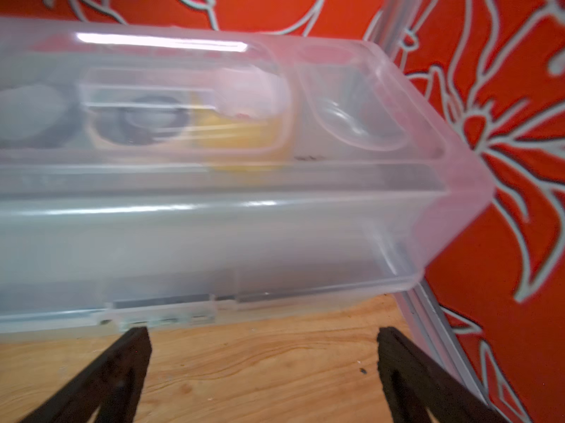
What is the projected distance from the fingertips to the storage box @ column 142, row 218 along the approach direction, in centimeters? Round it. The storage box @ column 142, row 218: 4 cm.
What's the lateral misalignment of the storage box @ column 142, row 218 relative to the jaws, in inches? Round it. Looks like 2 in to the left.
